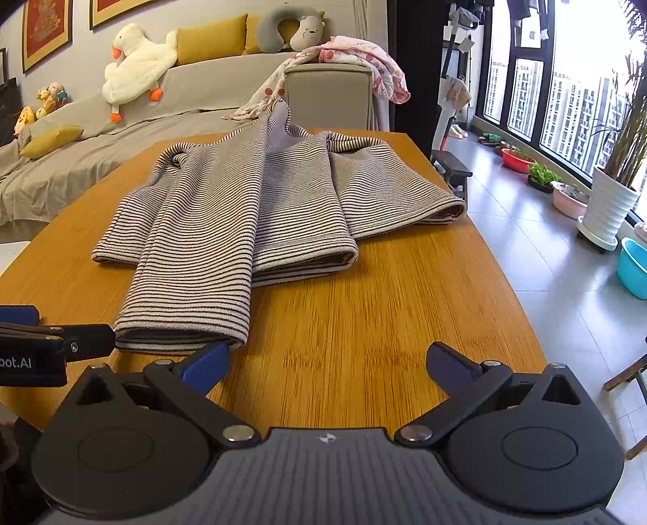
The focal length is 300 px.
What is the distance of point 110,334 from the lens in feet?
0.432

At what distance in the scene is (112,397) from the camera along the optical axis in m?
0.061

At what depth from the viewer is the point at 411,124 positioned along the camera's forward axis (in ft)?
4.011

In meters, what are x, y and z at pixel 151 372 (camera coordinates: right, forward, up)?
(-0.054, 0.077, -0.030)

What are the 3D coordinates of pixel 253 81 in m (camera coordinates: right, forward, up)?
(-0.344, 1.163, 0.895)

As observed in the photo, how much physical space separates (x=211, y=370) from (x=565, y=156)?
2844mm

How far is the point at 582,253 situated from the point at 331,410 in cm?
173.9

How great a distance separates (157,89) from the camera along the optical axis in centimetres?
113.6

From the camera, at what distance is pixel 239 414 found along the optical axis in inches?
4.93

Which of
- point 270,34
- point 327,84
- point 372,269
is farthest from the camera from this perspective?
point 270,34

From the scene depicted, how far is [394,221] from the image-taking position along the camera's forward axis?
0.757 ft

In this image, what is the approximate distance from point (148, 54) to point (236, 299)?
5.899 ft

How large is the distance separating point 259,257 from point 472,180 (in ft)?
6.546

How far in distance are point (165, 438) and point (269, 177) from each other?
0.265 metres

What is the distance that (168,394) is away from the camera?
6.7cm

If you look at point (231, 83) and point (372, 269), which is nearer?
point (372, 269)

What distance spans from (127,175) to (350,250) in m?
0.409

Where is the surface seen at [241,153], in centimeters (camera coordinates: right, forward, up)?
(-8.8, 28.2, 12.3)

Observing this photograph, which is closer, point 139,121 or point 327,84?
point 327,84

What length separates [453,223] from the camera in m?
0.257

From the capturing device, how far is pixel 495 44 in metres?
2.317

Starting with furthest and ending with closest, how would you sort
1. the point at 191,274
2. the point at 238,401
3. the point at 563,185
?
the point at 563,185, the point at 191,274, the point at 238,401

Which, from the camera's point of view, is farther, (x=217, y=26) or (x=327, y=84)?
(x=217, y=26)
